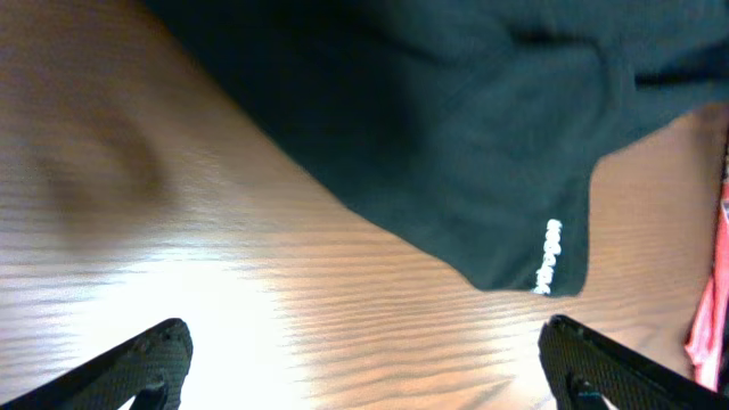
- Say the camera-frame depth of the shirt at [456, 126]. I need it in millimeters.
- 183 mm
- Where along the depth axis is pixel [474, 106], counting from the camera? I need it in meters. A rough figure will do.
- 0.19 m
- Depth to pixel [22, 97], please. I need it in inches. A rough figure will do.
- 4 in
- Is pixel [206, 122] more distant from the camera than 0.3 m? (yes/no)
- no
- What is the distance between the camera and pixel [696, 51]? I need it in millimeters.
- 274 mm
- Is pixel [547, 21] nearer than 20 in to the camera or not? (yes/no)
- yes
